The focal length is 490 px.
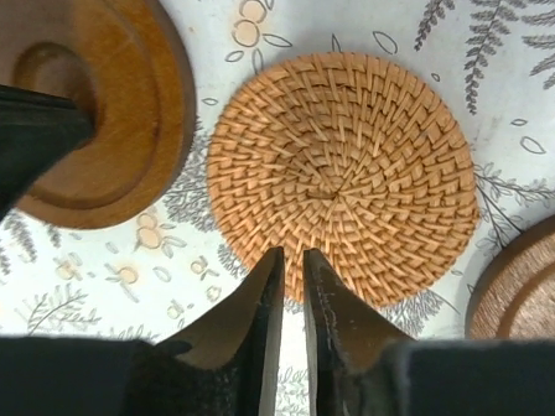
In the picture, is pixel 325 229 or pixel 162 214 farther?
pixel 162 214

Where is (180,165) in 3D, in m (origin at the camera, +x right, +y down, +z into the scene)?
(-0.037, -0.017, 0.188)

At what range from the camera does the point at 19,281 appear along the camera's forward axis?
24.1 centimetres

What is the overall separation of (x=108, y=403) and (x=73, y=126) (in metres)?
0.17

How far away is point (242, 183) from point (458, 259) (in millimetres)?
85

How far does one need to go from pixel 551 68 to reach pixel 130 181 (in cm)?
15.3

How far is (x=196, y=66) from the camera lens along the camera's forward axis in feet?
0.58

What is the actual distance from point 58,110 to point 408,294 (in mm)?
143

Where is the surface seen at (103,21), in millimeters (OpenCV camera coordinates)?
(-61, -65, 170)

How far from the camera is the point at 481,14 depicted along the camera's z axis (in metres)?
0.15

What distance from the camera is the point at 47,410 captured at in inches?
1.23

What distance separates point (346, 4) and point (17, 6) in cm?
11.9

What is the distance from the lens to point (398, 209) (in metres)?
0.17

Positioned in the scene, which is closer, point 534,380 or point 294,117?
point 534,380

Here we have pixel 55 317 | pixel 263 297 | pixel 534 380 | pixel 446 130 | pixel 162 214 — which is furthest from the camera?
pixel 55 317

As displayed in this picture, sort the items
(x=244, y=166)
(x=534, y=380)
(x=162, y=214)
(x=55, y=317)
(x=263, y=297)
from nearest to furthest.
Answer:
(x=534, y=380), (x=263, y=297), (x=244, y=166), (x=162, y=214), (x=55, y=317)

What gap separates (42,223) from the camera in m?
0.22

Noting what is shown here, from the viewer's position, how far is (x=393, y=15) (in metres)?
0.15

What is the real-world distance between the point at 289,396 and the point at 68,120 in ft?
0.49

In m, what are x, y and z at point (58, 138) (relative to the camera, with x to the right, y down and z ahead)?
(-0.078, -0.025, 0.175)

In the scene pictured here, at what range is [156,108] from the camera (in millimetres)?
177

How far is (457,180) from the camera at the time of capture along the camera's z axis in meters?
0.16
